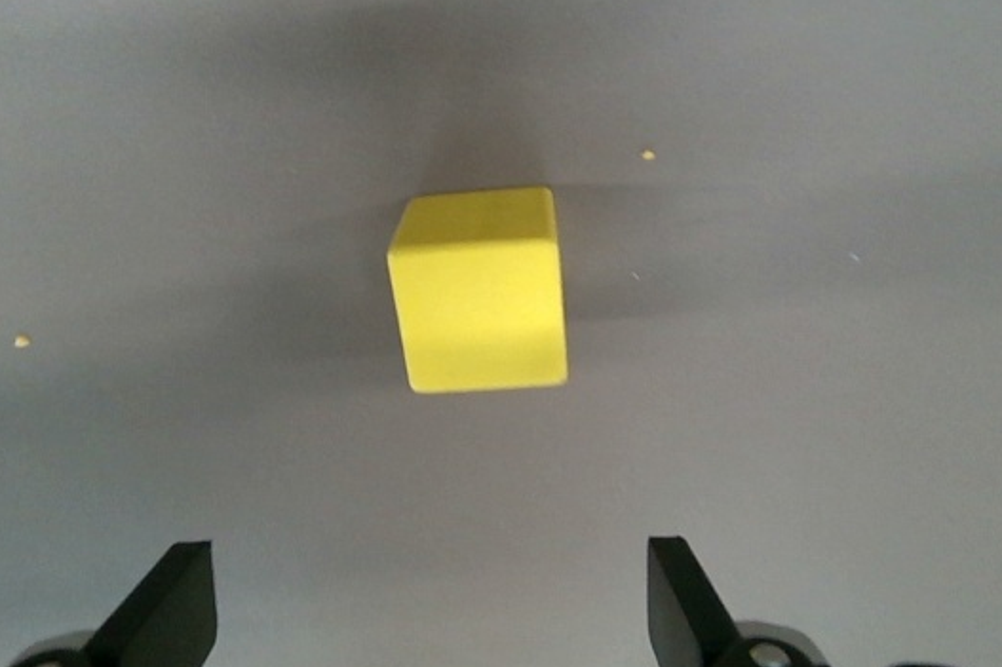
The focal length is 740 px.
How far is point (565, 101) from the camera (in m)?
0.24
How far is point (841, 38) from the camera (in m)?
0.23
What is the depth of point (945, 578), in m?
0.32
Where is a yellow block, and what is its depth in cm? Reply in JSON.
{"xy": [472, 257], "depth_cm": 21.3}
